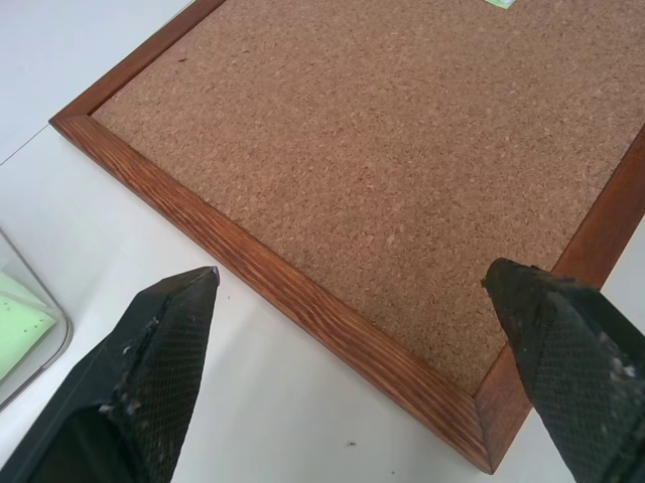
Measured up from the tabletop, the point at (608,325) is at 9.7 cm.
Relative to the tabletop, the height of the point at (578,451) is 8.3 cm.
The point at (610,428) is 9.3 cm above the tabletop.
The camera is 16.5 cm above the tabletop.
